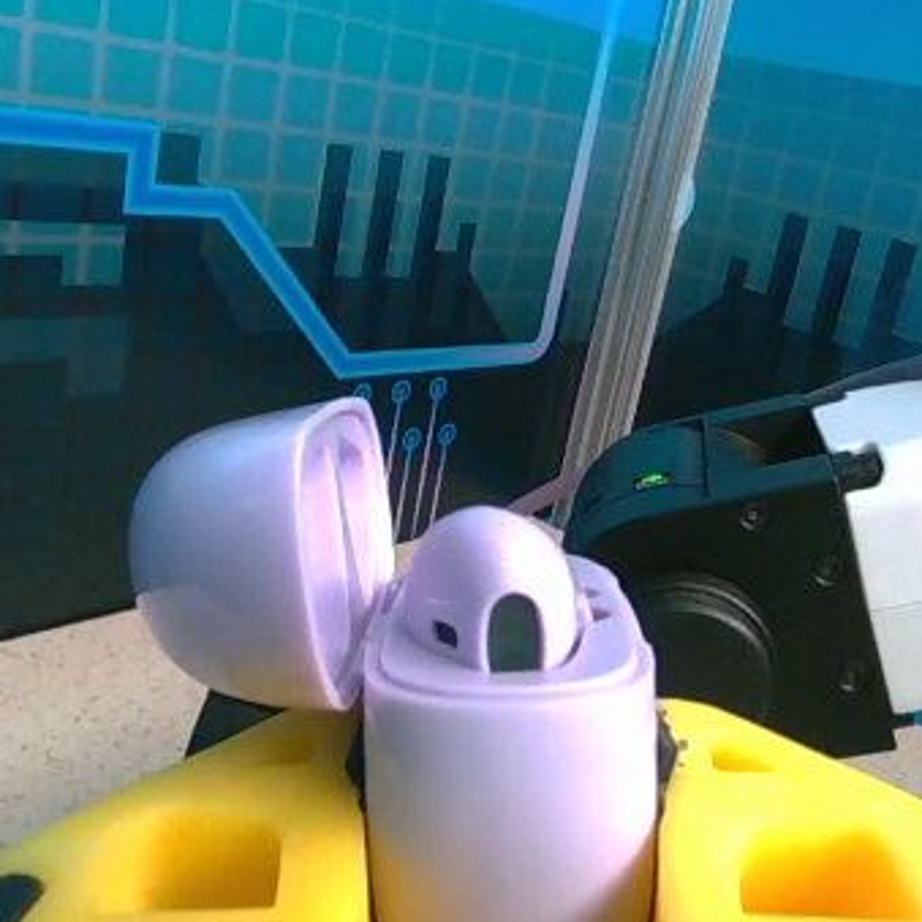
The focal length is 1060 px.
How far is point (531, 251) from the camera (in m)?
0.822
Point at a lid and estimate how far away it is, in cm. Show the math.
Pixel: (262, 518)
Endpoints: (251, 420), (274, 704)
Span in pixels = sqrt((274 - 251)**2 + (704 - 420)**2) = 285 px
Physical span ~ 2.3 cm
Distance from the camera = focal length * physical span / span in pixels = 1060 * 2.3 / 285 = 8.6 cm
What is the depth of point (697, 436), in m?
0.243
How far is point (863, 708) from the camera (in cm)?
19.8
